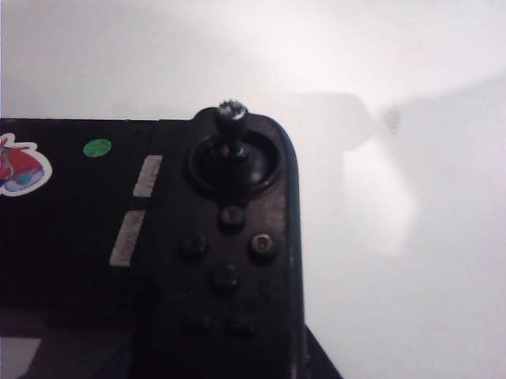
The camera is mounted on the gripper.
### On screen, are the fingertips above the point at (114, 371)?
yes

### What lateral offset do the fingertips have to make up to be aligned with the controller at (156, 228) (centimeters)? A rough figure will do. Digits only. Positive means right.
-2

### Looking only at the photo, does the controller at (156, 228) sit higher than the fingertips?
yes

